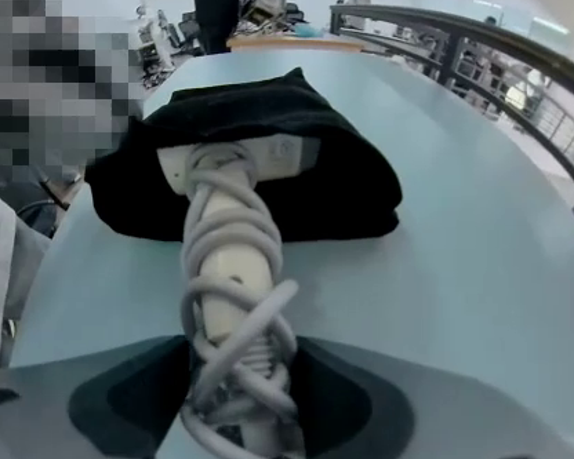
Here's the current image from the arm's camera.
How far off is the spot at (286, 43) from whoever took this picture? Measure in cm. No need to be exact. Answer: 98 cm.
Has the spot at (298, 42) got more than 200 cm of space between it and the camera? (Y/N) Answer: N.
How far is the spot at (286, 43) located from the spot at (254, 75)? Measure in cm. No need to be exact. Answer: 90 cm.
